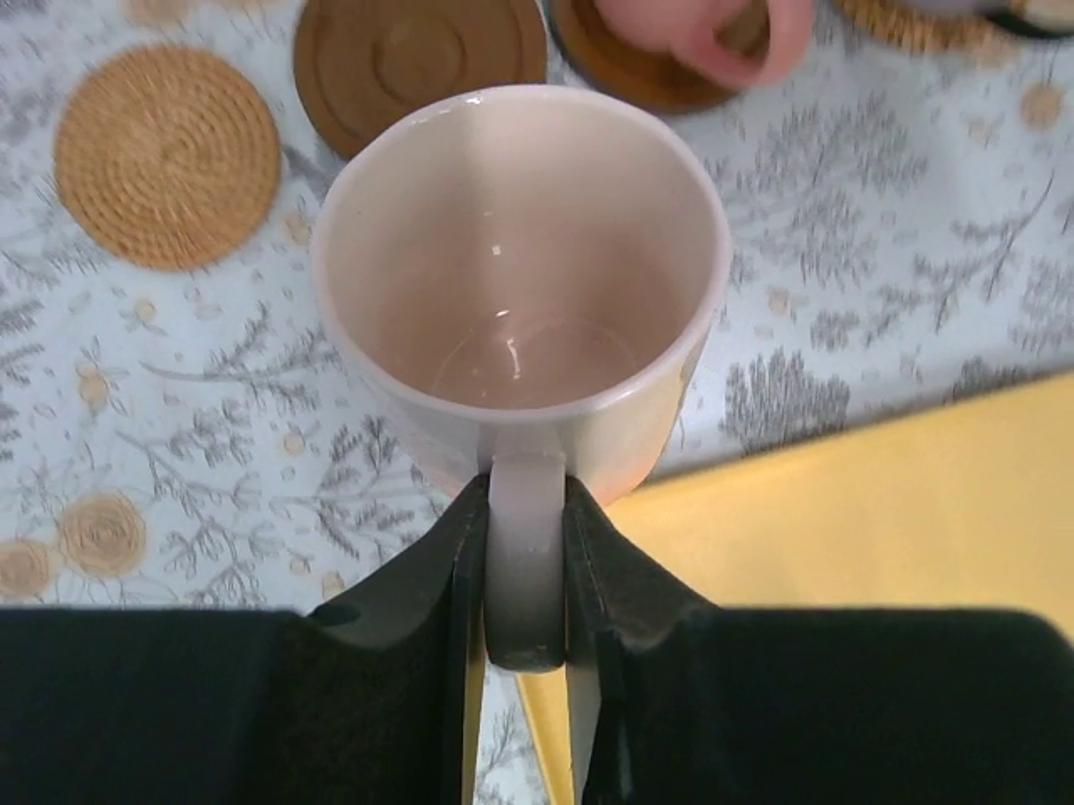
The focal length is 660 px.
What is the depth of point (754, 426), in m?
0.288
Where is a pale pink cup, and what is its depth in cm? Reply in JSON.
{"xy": [680, 29], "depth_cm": 24.1}
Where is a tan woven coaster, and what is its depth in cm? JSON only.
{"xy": [165, 158], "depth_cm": 28.0}
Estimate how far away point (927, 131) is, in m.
0.286
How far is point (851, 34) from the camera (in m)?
0.285
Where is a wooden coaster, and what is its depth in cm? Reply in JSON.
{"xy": [375, 59], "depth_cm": 27.9}
